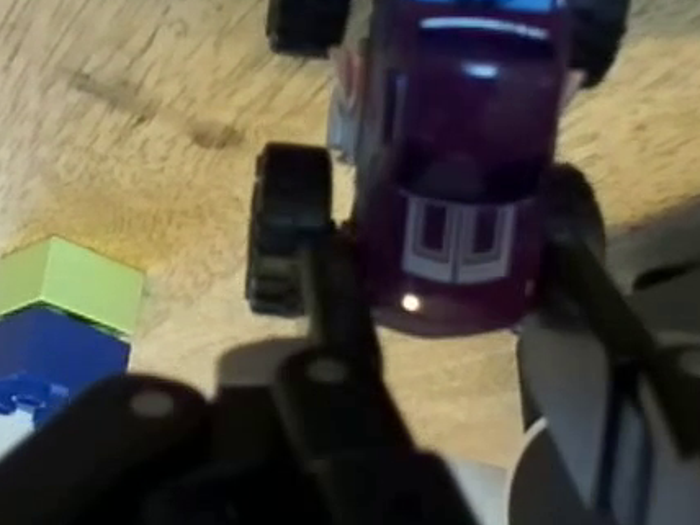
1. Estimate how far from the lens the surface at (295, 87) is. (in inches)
9.6 in.
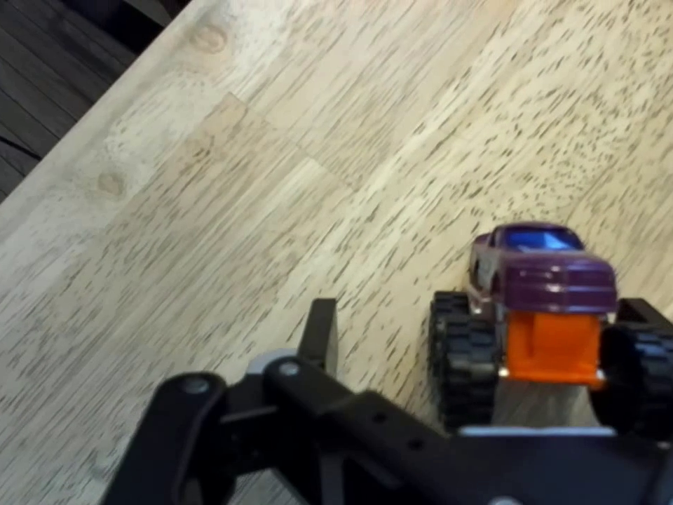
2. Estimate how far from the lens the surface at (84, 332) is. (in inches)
7.5 in.
